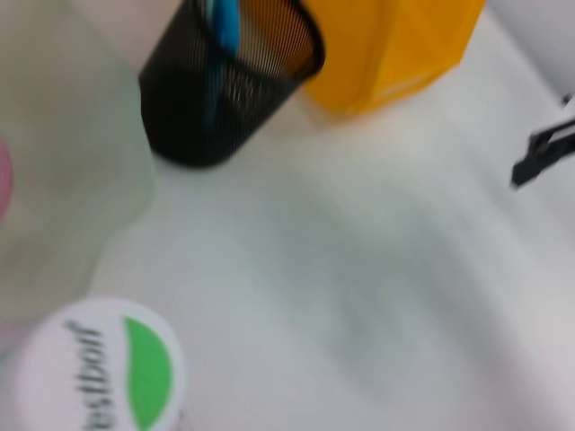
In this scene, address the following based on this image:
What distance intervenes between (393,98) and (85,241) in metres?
0.281

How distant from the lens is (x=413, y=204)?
459 millimetres

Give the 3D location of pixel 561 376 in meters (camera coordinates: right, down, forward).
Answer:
(0.240, 0.136, 0.472)

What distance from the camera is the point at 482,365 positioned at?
0.424 metres

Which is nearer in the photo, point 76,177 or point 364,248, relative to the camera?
point 76,177

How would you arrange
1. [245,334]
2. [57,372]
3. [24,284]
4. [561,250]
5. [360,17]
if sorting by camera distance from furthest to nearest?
[561,250], [360,17], [245,334], [24,284], [57,372]

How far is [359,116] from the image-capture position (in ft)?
1.543

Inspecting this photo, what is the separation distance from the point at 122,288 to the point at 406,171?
275 millimetres

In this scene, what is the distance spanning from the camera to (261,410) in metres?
0.309

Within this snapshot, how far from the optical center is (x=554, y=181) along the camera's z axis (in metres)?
0.608

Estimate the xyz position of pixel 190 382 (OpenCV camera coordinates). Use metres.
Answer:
(-0.048, 0.088, 0.294)

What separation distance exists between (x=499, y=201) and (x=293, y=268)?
10.58 inches

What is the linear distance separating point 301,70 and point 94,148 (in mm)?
125

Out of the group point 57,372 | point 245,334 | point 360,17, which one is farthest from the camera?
point 360,17

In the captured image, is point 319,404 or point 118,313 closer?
point 118,313

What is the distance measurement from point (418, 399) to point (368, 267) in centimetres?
9.6

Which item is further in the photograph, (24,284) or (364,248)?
(364,248)

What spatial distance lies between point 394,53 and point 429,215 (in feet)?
0.514

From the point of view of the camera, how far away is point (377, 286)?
39.8 centimetres

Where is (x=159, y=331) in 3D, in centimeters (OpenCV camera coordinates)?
(-2.5, 2.3, 11.1)

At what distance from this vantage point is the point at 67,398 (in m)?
0.098

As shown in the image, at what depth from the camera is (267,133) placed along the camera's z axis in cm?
40.1

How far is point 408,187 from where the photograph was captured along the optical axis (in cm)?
46.5
